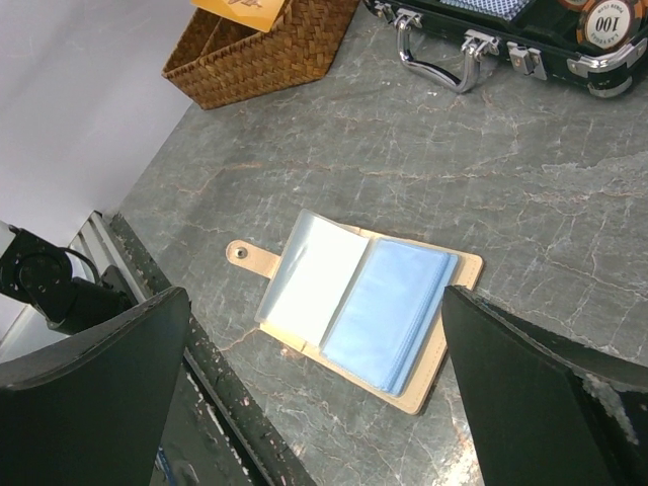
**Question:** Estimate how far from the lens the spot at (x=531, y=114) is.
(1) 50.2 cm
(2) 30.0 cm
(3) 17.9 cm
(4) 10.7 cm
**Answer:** (2)

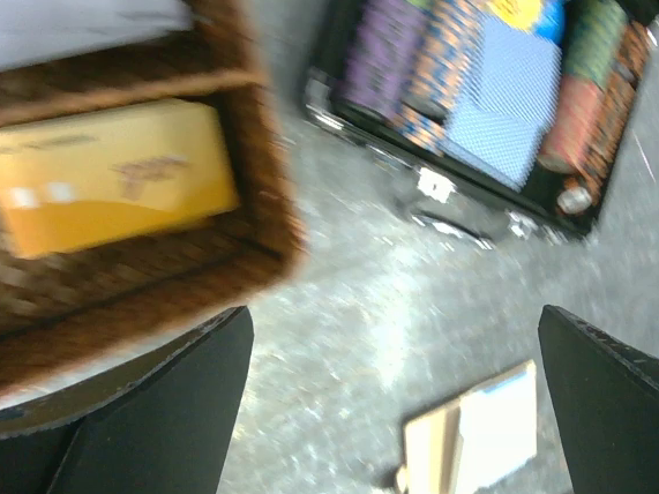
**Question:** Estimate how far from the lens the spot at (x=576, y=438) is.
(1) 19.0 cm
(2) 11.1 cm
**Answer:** (2)

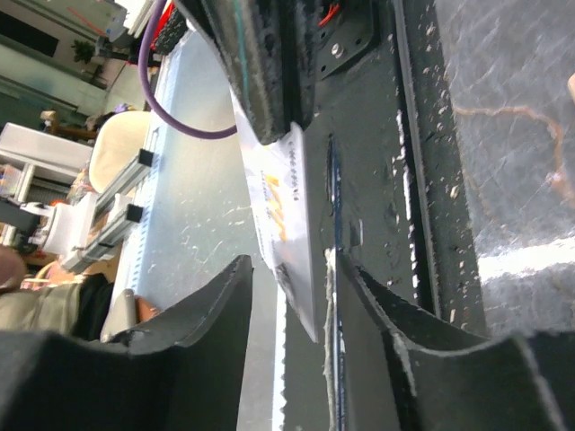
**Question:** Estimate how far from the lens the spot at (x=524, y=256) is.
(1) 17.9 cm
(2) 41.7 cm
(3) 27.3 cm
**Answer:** (1)

